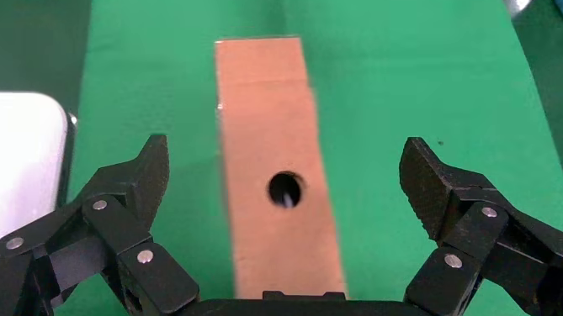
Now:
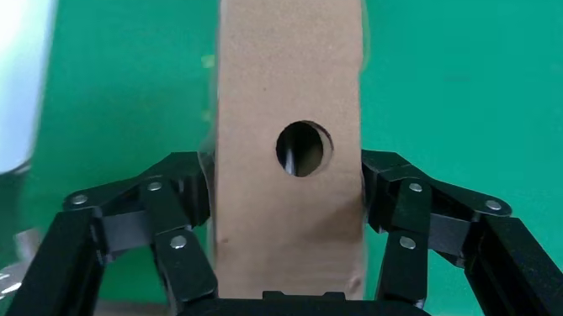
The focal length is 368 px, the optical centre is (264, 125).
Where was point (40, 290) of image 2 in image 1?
on the gripper
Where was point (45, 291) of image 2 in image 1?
on the gripper
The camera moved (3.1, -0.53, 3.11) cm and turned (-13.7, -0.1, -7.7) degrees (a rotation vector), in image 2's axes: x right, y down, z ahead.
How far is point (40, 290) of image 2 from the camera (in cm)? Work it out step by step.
Match in image 1: it moves with the camera, so can't triangulate
Estimated depth ≈ 7.7 cm
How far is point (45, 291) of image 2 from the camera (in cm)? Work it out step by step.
Match in image 1: it moves with the camera, so can't triangulate
Estimated depth ≈ 7.6 cm
